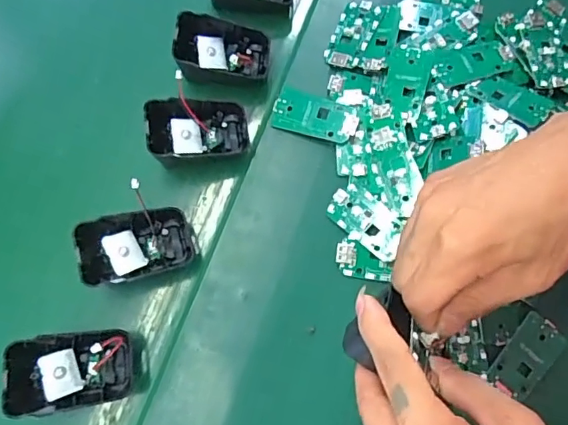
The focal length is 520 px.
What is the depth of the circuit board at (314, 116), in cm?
38.5
